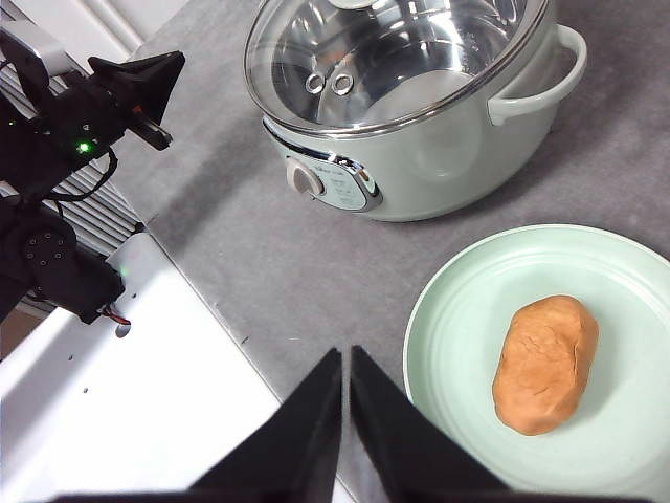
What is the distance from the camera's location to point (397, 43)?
0.458 meters

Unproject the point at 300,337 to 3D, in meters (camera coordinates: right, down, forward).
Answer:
(-0.039, 0.078, 0.422)

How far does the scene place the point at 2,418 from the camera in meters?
0.511

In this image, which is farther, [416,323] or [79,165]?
[79,165]

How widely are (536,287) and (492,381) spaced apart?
0.259 feet

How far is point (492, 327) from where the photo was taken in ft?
1.171

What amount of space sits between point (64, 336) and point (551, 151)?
0.539 meters

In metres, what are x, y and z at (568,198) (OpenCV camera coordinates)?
(0.183, -0.042, 0.387)

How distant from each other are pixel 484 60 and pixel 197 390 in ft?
1.304

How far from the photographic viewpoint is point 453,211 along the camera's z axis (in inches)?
16.60

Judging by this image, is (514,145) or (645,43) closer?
(514,145)

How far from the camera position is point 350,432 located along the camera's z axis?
0.112 metres

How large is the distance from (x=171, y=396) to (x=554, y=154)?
40.8cm

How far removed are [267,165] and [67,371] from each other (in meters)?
0.308

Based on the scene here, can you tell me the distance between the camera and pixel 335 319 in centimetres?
41.7

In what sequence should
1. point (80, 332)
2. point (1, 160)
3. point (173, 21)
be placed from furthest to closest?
1. point (173, 21)
2. point (80, 332)
3. point (1, 160)

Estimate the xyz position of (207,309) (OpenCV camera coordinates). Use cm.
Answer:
(-13.7, 6.0, 47.5)

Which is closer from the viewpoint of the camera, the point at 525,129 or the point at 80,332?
the point at 525,129

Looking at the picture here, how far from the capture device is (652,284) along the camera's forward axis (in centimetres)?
32.2

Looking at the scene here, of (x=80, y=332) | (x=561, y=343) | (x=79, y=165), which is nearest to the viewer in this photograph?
(x=561, y=343)

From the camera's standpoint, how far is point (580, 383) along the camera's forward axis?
0.936 feet

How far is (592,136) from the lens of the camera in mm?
404

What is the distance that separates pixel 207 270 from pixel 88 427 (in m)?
0.187
